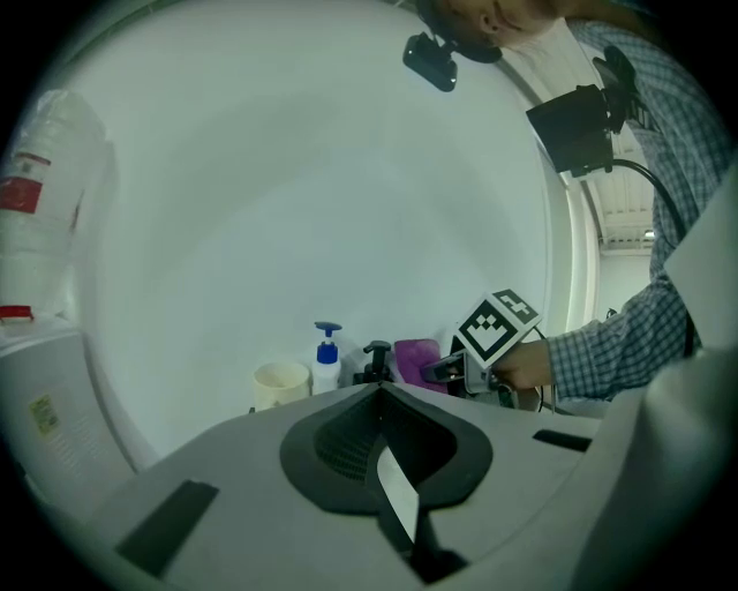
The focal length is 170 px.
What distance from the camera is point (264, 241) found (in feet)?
0.80

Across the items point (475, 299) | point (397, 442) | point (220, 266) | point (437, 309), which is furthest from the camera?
point (475, 299)

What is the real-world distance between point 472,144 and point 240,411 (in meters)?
0.87

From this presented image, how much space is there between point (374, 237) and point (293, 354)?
0.25m

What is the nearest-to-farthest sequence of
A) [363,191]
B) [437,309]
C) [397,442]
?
1. [397,442]
2. [363,191]
3. [437,309]

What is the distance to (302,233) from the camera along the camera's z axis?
262 mm

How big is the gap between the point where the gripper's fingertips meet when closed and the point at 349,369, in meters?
0.22

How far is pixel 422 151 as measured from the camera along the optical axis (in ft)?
1.06

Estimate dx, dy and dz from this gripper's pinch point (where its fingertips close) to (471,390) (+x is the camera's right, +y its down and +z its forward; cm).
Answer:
(11.1, 6.1, 6.7)

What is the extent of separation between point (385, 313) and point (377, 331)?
0.04 m

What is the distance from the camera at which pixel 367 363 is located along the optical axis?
12.42 inches

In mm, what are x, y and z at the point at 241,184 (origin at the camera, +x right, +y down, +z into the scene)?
(-214, -184, 219)

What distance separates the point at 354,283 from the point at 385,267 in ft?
0.21

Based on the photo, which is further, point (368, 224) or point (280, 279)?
point (368, 224)

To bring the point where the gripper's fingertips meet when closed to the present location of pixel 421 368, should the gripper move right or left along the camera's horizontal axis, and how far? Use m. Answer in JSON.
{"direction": "right", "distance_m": 0.077}

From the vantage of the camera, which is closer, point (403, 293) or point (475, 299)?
point (403, 293)

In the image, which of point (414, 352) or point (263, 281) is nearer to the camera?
point (263, 281)

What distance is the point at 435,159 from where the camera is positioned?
33.7cm

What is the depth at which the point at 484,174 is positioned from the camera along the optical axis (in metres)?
0.40

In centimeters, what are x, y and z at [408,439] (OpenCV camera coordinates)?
(1.9, 7.3, 7.3)

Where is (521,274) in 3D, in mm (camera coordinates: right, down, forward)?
(514, -73, 488)

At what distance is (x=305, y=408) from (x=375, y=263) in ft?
0.86

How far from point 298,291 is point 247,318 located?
9.3cm

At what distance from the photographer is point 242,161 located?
213 millimetres

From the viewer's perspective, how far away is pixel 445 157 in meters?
0.35

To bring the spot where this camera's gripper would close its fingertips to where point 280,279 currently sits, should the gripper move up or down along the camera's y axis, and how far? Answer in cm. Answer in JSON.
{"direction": "up", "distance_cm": 7.8}

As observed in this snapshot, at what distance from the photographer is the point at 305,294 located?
0.27 m
